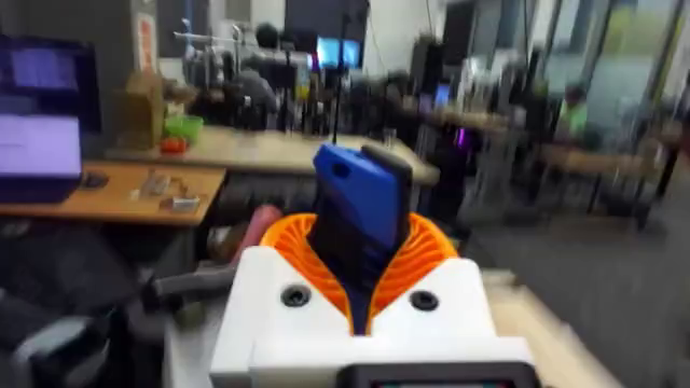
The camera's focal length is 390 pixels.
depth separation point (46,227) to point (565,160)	2.35 meters.
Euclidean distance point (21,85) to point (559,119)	3.86 meters.
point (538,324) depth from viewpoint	0.75 meters.
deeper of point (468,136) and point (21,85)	Point (468,136).
